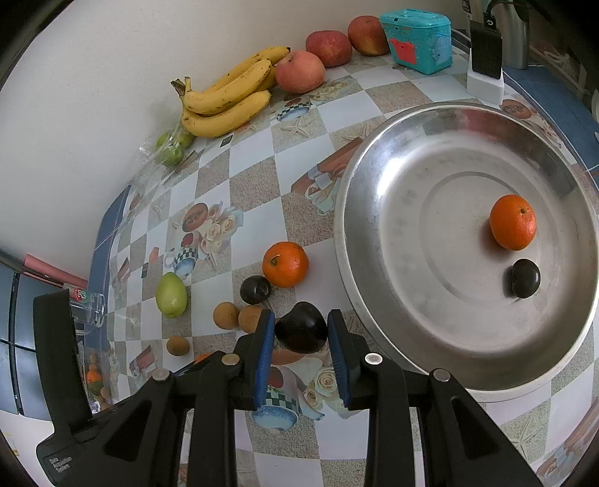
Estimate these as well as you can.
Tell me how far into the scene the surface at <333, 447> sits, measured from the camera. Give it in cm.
approximately 13.3 cm
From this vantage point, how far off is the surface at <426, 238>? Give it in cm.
approximately 15.5 cm
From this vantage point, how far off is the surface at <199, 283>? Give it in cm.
approximately 24.5 cm
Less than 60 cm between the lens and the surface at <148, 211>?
yes
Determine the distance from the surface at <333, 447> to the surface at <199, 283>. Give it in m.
approximately 0.216 m
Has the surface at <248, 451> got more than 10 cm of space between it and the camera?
yes
